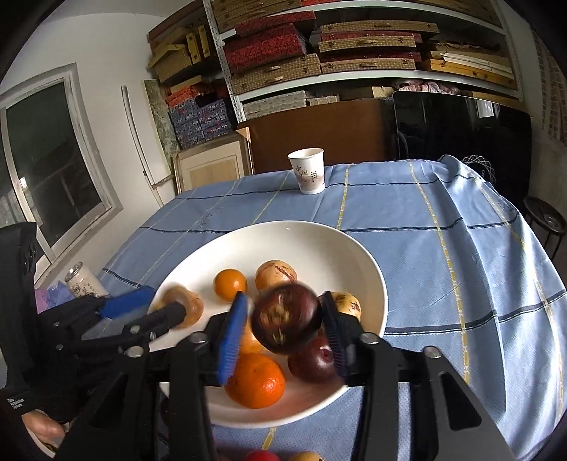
Input: Distance, the dark brown-purple fruit @ (286, 316) to the white bowl @ (327, 260) (meters)?
Output: 0.164 meters
Input: What's the depth to the dark brown-purple fruit @ (286, 316) (meters)?
Output: 0.102 meters
Input: How much is the width of the dark brown-purple fruit @ (286, 316) (meters)?
Output: 0.037 meters
Input: Depth to the white bowl, please. [meters]
Output: 0.257 meters
